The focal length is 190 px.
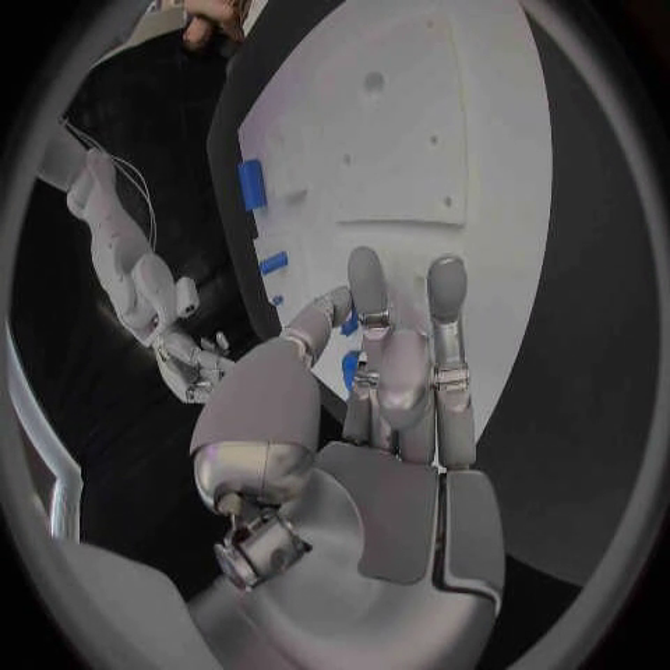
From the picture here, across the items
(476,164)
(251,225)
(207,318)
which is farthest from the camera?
(207,318)

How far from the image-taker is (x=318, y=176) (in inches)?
5.76

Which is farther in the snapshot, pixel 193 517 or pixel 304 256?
pixel 193 517

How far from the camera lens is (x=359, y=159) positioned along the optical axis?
114 millimetres

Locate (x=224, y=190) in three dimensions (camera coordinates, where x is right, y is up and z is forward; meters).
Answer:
(-0.267, 0.273, 0.349)

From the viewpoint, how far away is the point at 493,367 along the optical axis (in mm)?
106

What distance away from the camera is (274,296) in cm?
30.0

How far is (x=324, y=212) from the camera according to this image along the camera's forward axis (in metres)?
0.161

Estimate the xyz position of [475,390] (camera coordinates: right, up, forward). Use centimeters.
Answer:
(10.5, -3.3, 12.3)

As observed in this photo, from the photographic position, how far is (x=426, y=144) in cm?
8.0

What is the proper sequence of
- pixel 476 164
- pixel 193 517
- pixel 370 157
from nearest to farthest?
pixel 476 164, pixel 370 157, pixel 193 517

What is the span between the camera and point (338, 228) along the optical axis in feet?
0.516

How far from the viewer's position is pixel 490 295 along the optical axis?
93mm

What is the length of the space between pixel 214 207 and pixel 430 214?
106.1cm

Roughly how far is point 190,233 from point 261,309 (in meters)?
0.799

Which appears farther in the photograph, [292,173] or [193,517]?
[193,517]

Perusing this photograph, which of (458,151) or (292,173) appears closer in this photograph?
(458,151)

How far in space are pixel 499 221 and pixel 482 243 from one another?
1.5cm

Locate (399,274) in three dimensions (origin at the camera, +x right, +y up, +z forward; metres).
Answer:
(0.045, 0.036, 0.133)

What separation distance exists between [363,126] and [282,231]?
0.151m

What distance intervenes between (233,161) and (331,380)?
36.1cm

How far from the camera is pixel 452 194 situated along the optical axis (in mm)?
83

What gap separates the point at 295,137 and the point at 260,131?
9.0cm
